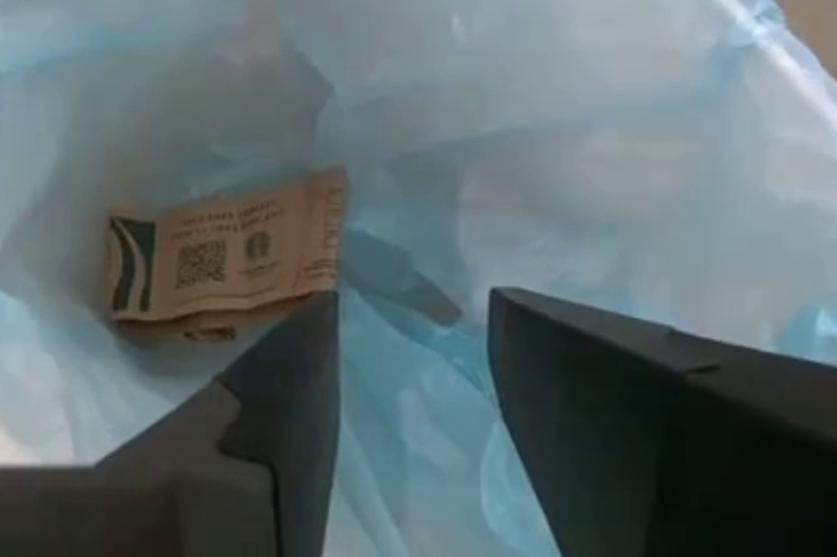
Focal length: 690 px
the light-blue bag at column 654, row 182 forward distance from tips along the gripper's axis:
0.069 m.
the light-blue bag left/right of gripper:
Right.
